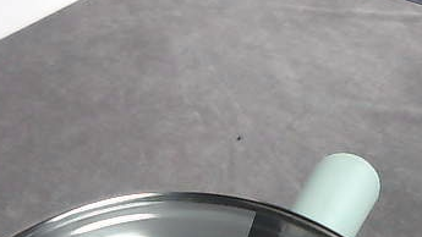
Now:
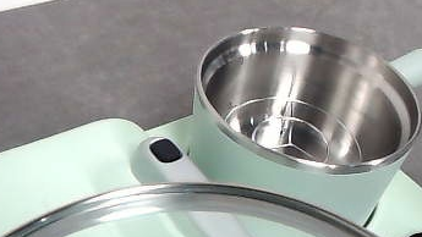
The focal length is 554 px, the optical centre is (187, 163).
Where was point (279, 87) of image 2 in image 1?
out of view
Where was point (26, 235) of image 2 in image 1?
moved
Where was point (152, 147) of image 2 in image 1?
out of view
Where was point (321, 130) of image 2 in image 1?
out of view
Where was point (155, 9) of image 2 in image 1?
out of view
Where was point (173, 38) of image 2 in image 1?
out of view
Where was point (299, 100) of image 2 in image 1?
out of view
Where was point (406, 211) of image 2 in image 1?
out of view
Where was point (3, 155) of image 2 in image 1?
out of view
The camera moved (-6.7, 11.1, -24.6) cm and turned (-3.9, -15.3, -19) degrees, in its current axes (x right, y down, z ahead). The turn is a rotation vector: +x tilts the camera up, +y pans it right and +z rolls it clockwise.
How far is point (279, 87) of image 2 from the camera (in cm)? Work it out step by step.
In image 1: out of view, so can't triangulate
Depth by eye ≈ 45.0 cm
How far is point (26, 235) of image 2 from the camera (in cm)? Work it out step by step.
In image 1: it moved, so can't triangulate
Depth by eye ≈ 17.1 cm
